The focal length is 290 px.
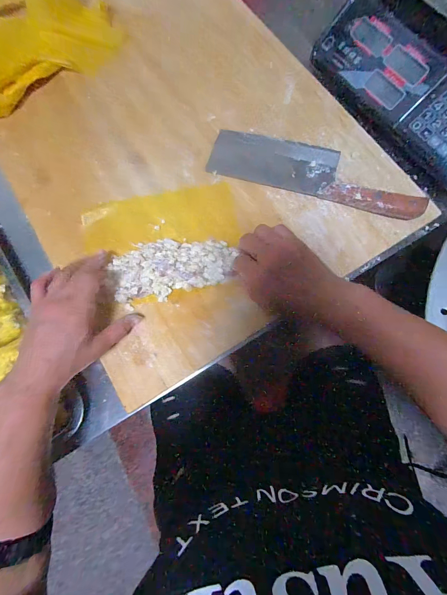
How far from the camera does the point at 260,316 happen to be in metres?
0.35

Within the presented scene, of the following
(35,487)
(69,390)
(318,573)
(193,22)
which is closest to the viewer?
(318,573)

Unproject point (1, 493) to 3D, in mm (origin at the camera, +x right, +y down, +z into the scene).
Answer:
(-196, 174, 257)

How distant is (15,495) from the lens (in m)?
0.26

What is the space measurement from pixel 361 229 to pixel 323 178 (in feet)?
0.29

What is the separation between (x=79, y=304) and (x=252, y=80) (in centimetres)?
42.4

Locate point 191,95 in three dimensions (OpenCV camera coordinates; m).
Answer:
(-0.050, -0.315, 0.452)

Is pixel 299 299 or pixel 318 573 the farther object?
pixel 299 299

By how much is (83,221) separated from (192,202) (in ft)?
0.50

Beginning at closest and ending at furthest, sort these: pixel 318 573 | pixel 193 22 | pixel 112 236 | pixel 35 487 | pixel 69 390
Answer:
1. pixel 318 573
2. pixel 35 487
3. pixel 69 390
4. pixel 112 236
5. pixel 193 22

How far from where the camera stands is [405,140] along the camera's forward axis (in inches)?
16.60

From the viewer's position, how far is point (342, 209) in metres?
0.40

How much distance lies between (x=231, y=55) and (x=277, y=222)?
0.29 m

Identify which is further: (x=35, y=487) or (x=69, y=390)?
(x=69, y=390)

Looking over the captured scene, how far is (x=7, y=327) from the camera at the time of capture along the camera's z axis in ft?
1.22

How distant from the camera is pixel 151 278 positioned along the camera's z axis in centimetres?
36.7

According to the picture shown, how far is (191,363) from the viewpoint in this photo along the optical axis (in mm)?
361

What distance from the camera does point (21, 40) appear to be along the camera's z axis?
43.6cm

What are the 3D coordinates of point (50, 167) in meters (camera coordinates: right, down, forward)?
(-0.245, -0.185, 0.412)

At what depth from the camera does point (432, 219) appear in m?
0.40

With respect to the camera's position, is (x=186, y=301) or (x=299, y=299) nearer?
(x=299, y=299)

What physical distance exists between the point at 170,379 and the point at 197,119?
385mm

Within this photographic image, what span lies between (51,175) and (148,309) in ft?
0.79
